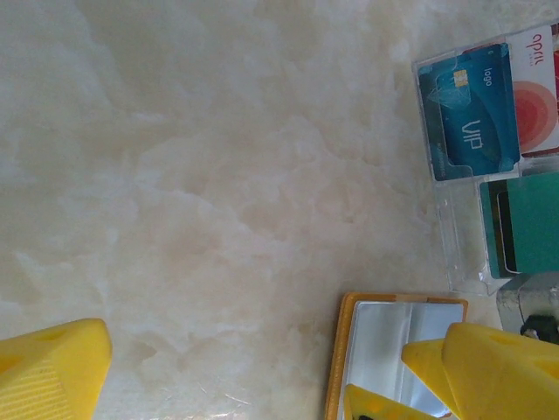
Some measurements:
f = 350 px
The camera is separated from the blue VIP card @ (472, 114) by 254 millimeters.
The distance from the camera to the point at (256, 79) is 188 millimeters.
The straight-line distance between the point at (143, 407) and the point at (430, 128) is 267 millimeters.
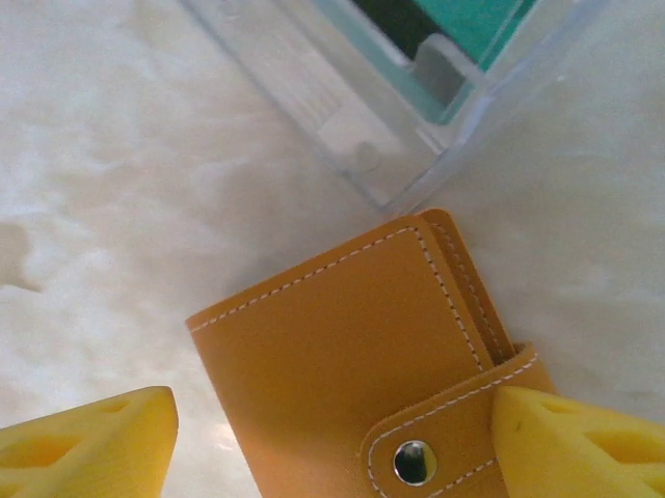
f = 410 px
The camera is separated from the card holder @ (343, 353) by 92 millimeters.
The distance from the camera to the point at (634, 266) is 99 millimeters.
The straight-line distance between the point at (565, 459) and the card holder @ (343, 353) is 46 millimeters.
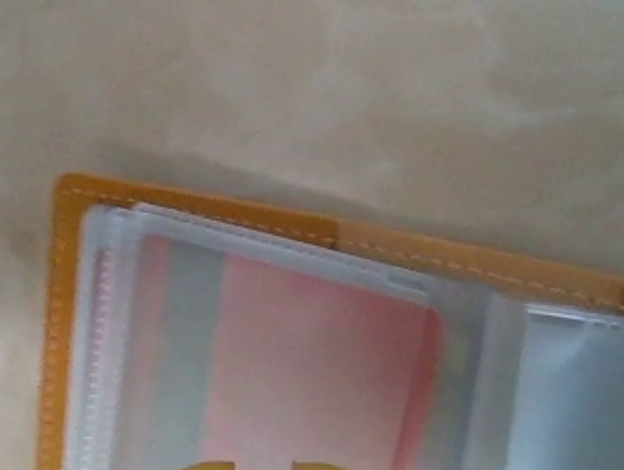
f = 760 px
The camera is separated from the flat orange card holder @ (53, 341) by 161 millimeters.
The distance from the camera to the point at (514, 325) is 104 millimeters.
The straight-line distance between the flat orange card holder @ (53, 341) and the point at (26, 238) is 23 millimeters.
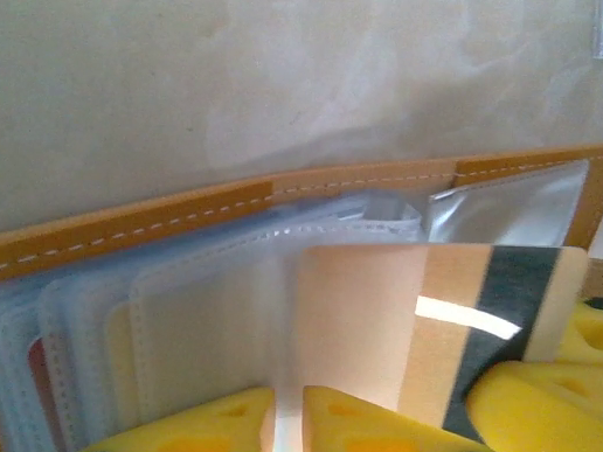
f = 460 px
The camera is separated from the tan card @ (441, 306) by 89 millimeters.
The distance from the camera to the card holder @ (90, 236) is 62 millimeters.
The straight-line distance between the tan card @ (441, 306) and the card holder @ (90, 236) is 63 millimeters.
